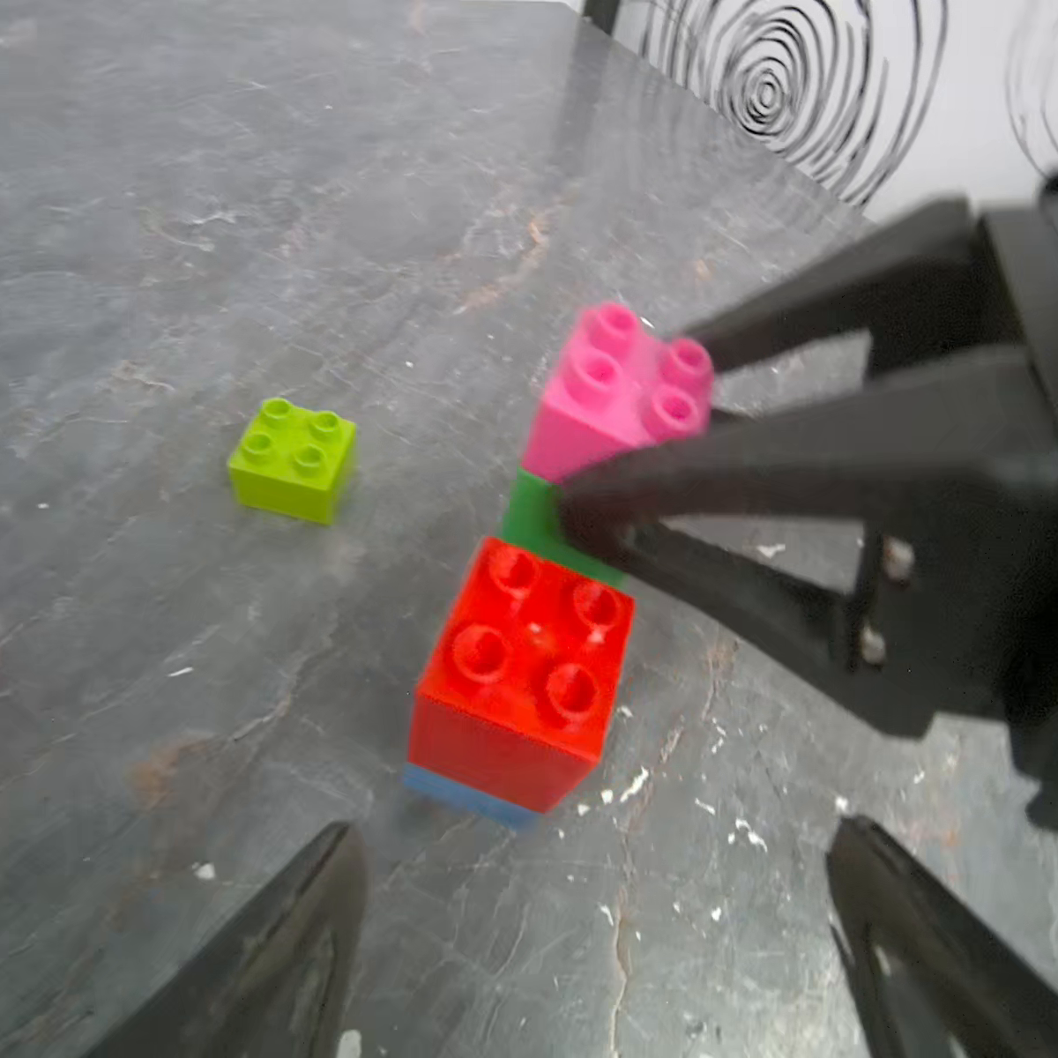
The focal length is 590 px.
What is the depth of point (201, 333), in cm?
24.3
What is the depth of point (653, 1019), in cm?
16.0
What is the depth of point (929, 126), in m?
0.538
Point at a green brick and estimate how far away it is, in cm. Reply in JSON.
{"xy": [531, 517], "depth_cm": 12.9}
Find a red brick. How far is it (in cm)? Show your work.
Pixel: (525, 659)
Endpoints: (433, 651), (608, 727)
Size in the image = sqrt((608 - 433)**2 + (727 - 651)**2) = 191 px
Physical size ~ 3.2 cm
Depth = focal length * physical size / size in the image = 590 * 3.2 / 191 = 9.9 cm
